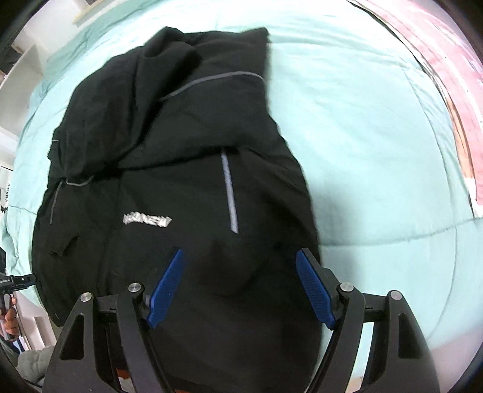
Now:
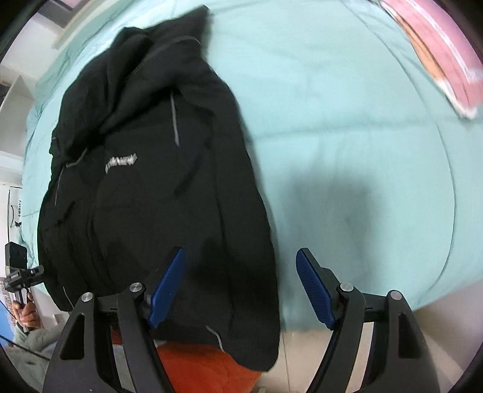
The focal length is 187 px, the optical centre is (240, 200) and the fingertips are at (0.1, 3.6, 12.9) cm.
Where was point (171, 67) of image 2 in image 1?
[233, 118]
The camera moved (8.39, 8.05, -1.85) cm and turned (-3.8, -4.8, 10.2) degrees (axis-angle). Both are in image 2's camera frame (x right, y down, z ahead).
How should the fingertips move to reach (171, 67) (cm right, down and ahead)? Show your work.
Match in image 1: (233, 118)
Lens distortion: too large to triangulate
Estimated depth ≈ 19.3 cm
Right of the camera ≈ -9.3 cm
Down from the camera ≈ -17.9 cm
Offset = (right, down, depth) - fingertips = (-9.3, -17.9, 19.3) - (0.1, 3.6, 12.9) = (-9.4, -21.5, 6.4) cm
Would the fingertips close on that exact spot? no
